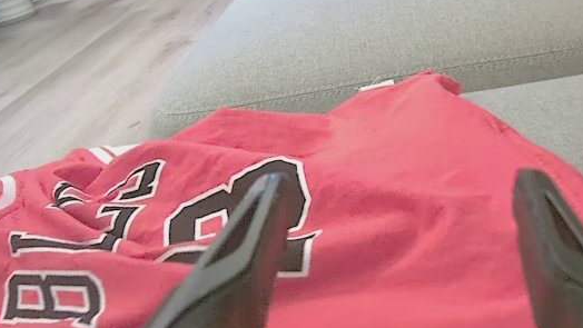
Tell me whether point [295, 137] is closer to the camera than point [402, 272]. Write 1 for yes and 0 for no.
0

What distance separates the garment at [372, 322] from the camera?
It's about 21 centimetres away.

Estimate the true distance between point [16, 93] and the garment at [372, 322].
Roughly 208 centimetres in a straight line.

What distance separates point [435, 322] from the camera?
It's 20 centimetres away.

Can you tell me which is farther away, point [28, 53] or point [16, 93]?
Point [28, 53] is further away.

